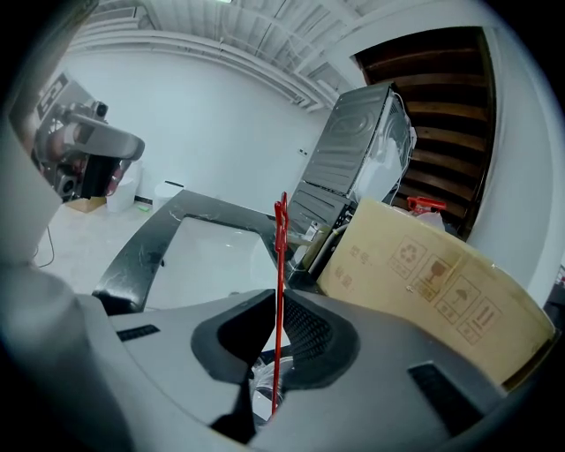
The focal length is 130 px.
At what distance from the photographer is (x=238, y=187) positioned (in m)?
2.43

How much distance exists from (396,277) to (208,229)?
570 mm

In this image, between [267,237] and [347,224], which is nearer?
[267,237]

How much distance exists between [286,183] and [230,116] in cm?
164.8

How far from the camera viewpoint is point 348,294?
299mm

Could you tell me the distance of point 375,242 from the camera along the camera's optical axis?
0.26 m

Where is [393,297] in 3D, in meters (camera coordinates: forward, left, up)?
(0.200, -0.223, -0.147)

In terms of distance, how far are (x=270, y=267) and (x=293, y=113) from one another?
9.445ft

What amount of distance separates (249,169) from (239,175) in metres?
0.21

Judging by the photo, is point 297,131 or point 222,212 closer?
point 222,212

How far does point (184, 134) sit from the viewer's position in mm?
1743

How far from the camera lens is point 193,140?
183.7 centimetres

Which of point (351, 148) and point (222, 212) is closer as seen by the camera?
point (222, 212)

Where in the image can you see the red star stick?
(280, 251)

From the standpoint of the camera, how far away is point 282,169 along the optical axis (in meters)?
2.57

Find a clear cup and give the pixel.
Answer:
(259,384)

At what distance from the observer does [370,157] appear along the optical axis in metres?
0.62

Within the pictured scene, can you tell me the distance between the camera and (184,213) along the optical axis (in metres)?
0.43

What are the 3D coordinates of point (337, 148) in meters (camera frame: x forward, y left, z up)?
(0.781, -0.374, 0.503)
